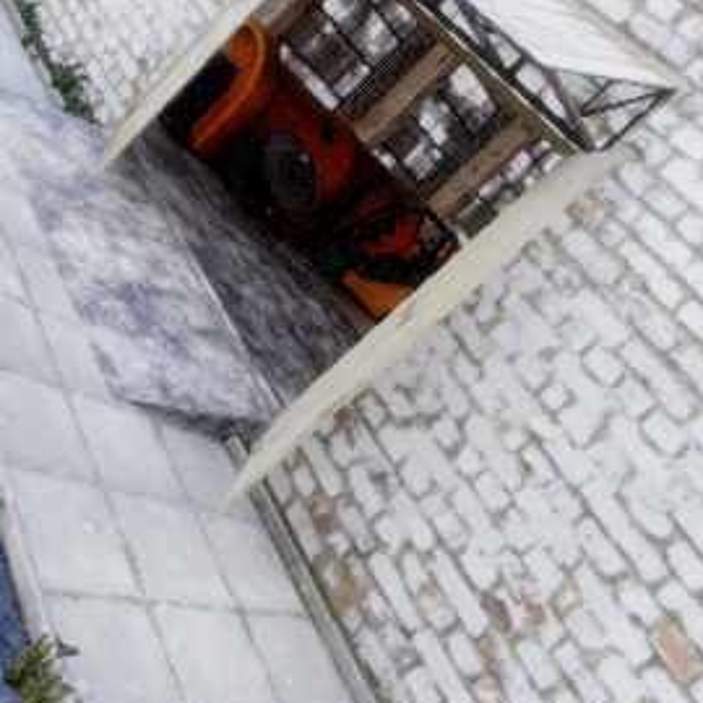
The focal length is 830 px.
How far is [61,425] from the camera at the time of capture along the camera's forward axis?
20.6ft

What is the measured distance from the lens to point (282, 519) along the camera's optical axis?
8.12m

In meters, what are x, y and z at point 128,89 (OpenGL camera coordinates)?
(-3.15, 3.70, -11.89)

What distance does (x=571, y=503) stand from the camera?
22.4 ft

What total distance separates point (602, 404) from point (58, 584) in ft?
14.5

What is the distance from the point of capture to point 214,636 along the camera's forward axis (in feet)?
19.3

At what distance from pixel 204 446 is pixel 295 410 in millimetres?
970

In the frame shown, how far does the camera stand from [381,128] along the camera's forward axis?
2165 centimetres

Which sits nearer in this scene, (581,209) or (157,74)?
(581,209)

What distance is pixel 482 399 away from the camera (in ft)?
24.7

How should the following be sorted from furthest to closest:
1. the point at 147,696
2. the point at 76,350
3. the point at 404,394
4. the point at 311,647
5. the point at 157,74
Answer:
the point at 157,74, the point at 404,394, the point at 76,350, the point at 311,647, the point at 147,696

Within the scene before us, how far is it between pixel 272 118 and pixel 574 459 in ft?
33.8

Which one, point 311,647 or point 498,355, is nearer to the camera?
point 311,647

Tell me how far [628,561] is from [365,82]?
17.3 meters

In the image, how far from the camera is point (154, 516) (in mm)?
6387

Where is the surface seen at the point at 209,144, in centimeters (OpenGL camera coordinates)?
(-248, 361, -1469)

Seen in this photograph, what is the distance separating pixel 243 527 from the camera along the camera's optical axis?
738cm

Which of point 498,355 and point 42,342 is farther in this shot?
point 498,355

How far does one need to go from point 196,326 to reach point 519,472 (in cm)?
392

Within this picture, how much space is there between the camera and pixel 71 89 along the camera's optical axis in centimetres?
1189

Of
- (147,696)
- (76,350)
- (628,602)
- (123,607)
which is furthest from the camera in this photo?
(76,350)

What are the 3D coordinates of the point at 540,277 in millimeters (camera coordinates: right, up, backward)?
(1727, 671, -7622)

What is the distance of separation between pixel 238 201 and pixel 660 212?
8.92 m
